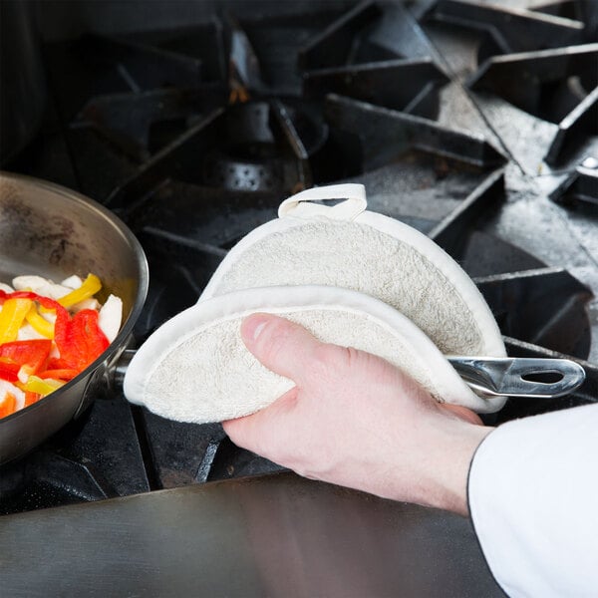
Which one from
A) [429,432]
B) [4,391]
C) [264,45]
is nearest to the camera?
[429,432]

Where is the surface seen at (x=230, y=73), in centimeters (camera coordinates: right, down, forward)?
(-10, -34, 122)

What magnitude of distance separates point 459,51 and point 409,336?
0.87 meters

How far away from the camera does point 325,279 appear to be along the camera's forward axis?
0.58 meters

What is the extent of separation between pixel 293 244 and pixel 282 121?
52cm

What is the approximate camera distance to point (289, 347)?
0.54 metres

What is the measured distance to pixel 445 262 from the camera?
0.58 m

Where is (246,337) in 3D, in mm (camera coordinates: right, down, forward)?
(-36, 26, 551)

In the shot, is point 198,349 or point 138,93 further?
point 138,93

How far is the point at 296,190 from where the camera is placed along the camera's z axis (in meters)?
1.00

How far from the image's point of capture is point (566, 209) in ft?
3.05

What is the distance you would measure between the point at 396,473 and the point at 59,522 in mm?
243

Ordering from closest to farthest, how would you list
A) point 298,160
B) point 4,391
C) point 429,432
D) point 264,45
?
point 429,432 → point 4,391 → point 298,160 → point 264,45

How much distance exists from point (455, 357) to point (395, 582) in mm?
157

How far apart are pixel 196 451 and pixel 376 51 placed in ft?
2.81

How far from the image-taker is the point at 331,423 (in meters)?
0.55

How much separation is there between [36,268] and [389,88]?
0.58 meters

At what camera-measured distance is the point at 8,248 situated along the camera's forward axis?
2.83ft

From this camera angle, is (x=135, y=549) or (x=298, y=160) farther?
(x=298, y=160)

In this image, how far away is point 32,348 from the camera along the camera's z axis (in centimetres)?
70

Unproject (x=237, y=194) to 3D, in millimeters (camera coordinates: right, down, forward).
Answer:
(-74, -125, 970)

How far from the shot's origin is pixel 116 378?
0.62 meters
